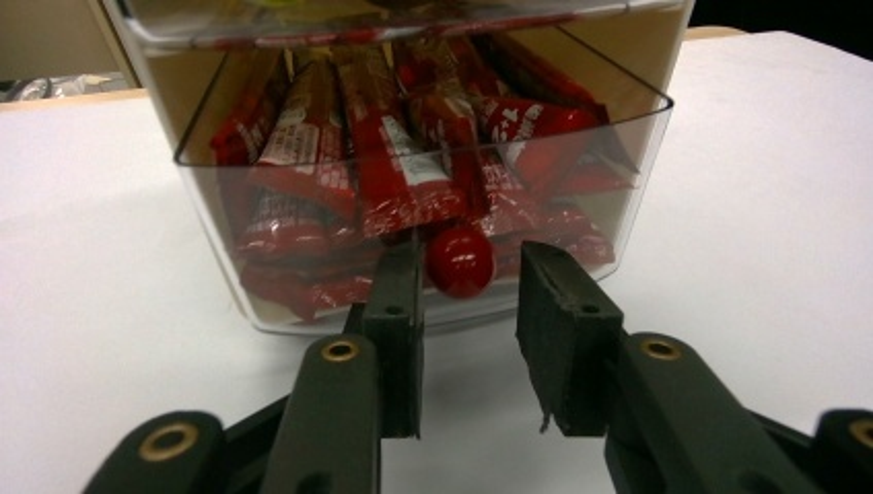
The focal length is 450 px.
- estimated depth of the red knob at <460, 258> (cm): 9.0
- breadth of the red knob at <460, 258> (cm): 1.5
